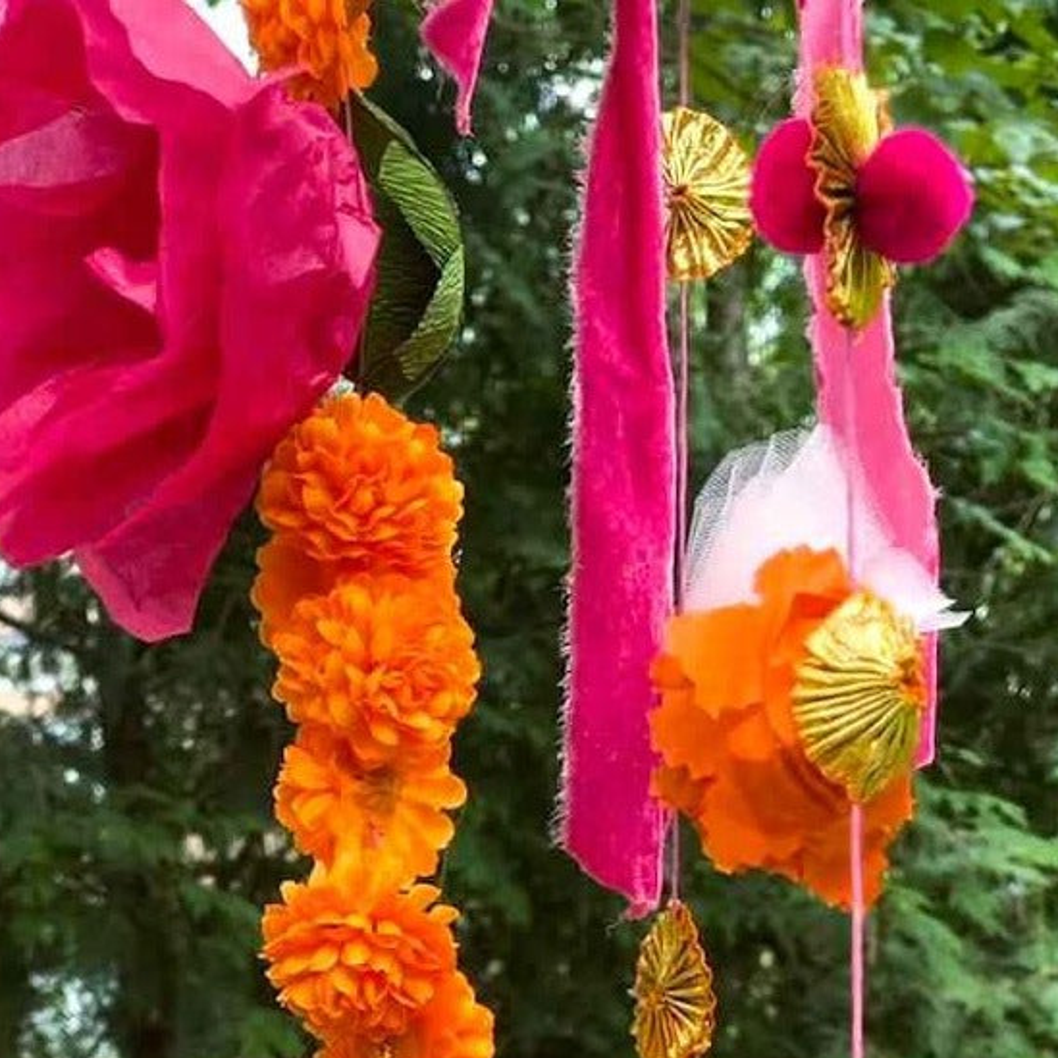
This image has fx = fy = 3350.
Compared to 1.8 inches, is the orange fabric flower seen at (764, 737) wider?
Yes.
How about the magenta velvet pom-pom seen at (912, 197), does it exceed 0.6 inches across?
Yes.
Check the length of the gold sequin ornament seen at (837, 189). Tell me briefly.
It's about 2.7 inches long.
